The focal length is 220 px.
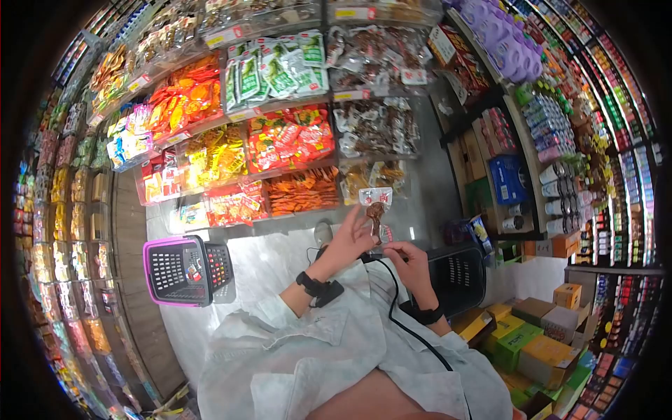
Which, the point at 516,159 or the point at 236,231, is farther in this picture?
the point at 236,231

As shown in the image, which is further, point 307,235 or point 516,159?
point 307,235

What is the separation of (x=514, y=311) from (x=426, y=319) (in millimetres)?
1587

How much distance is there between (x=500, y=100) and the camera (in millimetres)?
854

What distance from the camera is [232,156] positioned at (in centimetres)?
67.7

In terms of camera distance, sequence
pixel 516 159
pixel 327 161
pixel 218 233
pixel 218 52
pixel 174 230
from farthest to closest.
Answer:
pixel 218 233 > pixel 516 159 > pixel 174 230 > pixel 327 161 > pixel 218 52

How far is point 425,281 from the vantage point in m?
0.418

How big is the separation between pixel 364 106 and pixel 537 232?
3.273ft

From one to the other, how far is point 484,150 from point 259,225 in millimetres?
1602

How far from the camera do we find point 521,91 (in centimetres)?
69.2

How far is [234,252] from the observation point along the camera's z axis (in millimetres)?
1434

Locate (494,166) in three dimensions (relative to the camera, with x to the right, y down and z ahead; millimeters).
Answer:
(876, -284, 1004)

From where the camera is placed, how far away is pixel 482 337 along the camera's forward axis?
3.657ft

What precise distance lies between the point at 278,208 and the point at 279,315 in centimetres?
55.1

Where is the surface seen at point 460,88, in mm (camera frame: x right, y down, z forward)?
(720, -776, 1004)

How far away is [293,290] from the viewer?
41.0 cm

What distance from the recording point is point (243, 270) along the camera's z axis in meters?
1.423

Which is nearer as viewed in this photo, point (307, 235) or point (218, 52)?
point (218, 52)

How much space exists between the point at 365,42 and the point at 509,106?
0.859m

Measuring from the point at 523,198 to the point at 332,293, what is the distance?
3.884 feet

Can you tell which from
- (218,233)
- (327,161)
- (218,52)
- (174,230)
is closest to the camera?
(218,52)

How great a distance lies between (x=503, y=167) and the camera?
3.072 feet

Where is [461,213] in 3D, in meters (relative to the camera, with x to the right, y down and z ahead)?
(0.910, -0.013, 1.479)
